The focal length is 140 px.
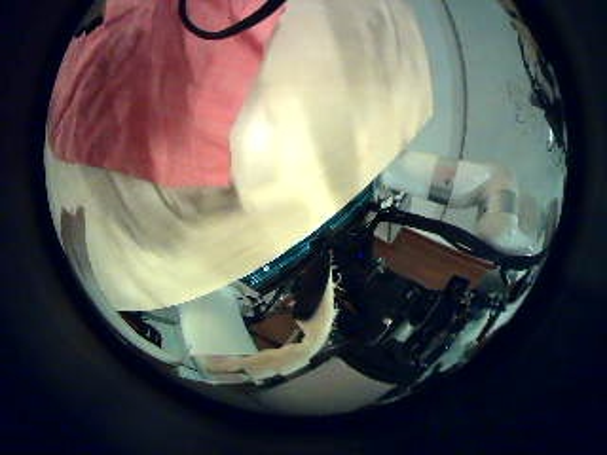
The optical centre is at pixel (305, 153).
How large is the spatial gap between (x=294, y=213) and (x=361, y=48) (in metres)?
0.216

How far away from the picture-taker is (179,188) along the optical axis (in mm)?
80

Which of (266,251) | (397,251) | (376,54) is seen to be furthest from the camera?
(397,251)

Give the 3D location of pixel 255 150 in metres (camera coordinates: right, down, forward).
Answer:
(-0.039, -0.002, 0.108)

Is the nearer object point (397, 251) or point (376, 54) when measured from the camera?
point (376, 54)

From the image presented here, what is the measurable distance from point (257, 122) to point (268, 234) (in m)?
0.107

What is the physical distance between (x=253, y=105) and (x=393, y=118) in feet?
0.758

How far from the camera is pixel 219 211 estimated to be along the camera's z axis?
3.91 inches

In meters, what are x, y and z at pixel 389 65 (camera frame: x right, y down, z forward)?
(0.142, -0.150, 0.196)

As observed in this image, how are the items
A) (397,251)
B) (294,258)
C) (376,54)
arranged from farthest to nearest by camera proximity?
(397,251) > (294,258) > (376,54)

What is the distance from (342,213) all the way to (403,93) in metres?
0.269

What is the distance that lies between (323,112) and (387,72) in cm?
16.0

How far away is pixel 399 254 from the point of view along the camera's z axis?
1.008 m

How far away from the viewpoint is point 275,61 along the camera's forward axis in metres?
0.102

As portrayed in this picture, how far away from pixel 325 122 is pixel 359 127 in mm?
58

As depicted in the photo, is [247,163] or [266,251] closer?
[247,163]

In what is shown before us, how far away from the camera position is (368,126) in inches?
7.25

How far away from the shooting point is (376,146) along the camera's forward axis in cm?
20.5

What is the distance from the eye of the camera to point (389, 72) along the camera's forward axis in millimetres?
198

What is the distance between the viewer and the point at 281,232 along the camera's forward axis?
137 mm

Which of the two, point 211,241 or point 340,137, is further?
point 340,137

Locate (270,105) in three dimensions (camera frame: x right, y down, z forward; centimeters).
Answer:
(-2.8, -3.8, 10.8)

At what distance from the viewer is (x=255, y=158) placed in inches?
4.30
